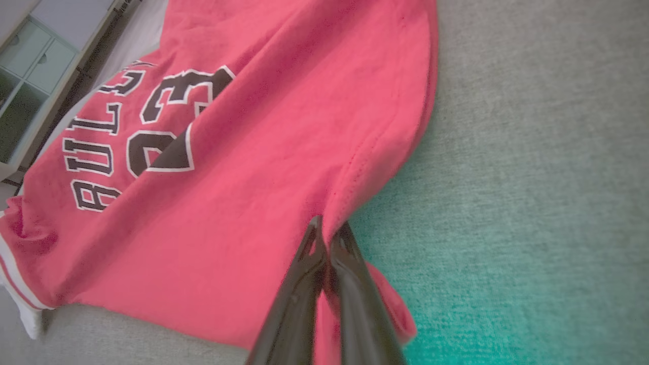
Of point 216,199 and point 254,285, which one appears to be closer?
point 254,285

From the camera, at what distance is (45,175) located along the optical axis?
205mm

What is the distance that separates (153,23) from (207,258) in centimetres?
240.9

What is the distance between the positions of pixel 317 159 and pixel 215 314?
0.098 metres

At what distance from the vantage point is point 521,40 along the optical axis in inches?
4.27

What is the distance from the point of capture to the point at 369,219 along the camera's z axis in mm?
113

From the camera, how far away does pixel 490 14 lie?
119mm

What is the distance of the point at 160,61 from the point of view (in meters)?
0.202

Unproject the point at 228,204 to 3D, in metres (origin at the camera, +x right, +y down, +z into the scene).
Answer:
(-0.057, 0.001, 0.147)

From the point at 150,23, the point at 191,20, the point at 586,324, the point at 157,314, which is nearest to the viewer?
the point at 586,324

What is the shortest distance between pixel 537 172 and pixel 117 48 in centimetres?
283.0

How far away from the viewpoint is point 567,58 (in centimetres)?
9.9

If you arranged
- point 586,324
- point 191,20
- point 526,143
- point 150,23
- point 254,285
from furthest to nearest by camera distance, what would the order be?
point 150,23
point 191,20
point 254,285
point 526,143
point 586,324

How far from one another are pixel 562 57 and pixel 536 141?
4.1 centimetres

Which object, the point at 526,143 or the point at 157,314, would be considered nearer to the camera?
the point at 526,143

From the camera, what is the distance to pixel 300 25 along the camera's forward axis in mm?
146

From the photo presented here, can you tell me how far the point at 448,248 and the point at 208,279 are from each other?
12.4 centimetres

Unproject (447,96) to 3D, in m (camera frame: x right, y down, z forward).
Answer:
(0.057, -0.049, 0.115)

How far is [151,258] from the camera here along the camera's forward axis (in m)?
0.164

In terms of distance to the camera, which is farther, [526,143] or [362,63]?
[362,63]

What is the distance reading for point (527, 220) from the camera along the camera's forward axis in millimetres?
89

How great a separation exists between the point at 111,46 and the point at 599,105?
10.036 feet

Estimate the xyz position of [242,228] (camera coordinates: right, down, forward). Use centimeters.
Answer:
(-4.6, 1.5, 14.0)
